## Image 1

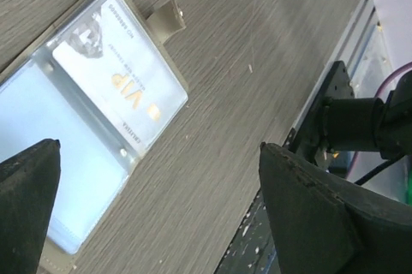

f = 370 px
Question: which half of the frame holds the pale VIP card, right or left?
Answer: left

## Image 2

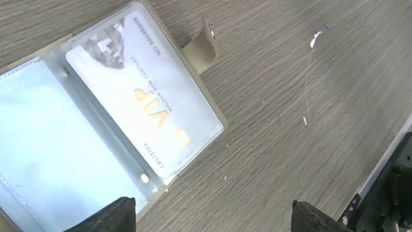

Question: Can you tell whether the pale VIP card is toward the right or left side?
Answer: left

